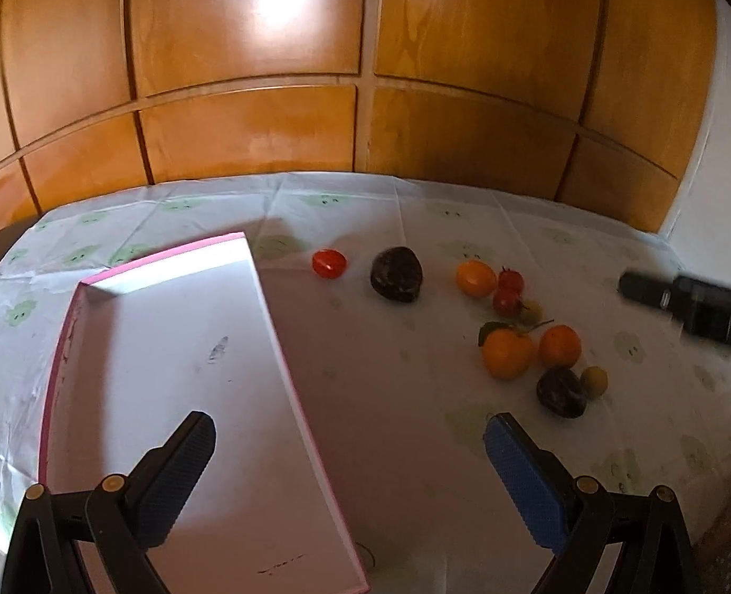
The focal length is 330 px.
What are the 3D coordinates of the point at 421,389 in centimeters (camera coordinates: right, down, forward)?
(4.1, 6.6, 22.5)

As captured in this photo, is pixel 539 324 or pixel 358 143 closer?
pixel 539 324

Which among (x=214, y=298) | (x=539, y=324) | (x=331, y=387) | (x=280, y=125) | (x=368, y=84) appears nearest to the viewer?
(x=331, y=387)

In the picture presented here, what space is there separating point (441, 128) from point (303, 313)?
390 millimetres

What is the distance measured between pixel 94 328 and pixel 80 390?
2.84 inches

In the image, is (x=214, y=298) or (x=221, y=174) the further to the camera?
(x=221, y=174)

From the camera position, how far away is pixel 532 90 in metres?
0.403

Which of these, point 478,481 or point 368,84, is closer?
point 478,481

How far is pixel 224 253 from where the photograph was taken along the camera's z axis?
0.296m

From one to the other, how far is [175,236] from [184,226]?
0.075 feet

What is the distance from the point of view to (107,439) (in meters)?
0.158

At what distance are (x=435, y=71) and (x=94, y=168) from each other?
64.3cm

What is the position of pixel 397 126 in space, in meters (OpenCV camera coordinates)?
(0.053, -0.270, 0.464)

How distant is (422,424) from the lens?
20.5 centimetres

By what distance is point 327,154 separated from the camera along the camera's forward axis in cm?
49.2

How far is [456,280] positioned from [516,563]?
24.9 cm

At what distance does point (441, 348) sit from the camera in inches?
10.10

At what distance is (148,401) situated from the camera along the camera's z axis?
0.613ft

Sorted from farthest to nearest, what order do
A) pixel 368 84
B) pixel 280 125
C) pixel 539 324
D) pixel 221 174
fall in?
pixel 221 174, pixel 280 125, pixel 368 84, pixel 539 324

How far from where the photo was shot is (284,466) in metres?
0.170

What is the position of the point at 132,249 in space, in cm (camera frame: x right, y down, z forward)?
(-28.2, -6.3, 31.9)

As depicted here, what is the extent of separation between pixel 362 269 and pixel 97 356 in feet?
0.869

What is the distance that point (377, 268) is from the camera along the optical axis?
28.1 centimetres
